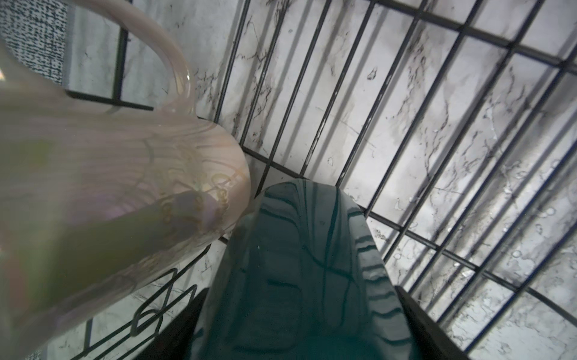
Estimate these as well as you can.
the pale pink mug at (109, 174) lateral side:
left
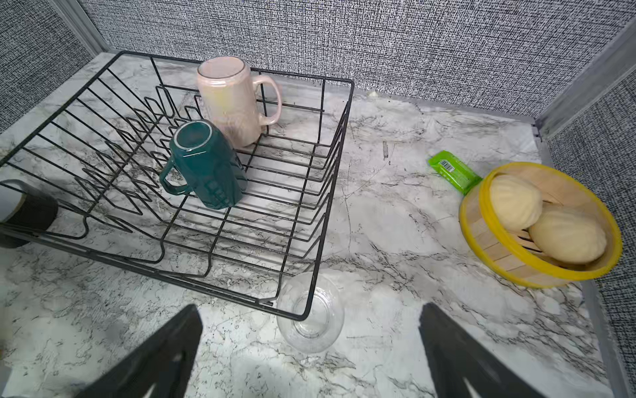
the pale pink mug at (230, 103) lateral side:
left
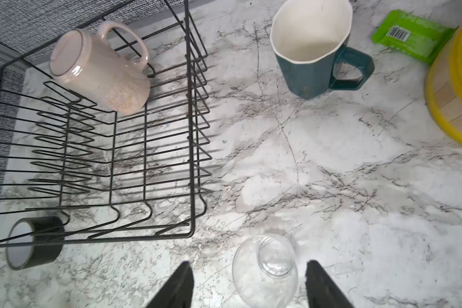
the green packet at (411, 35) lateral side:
right
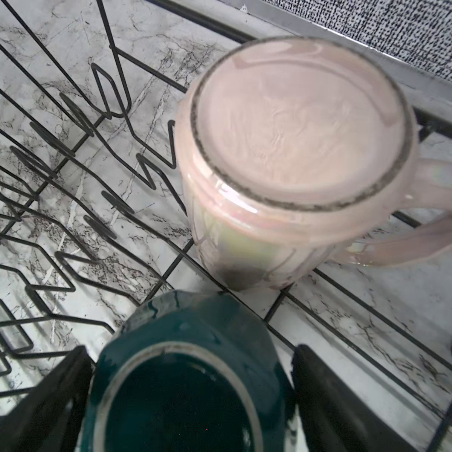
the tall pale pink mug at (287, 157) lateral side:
right
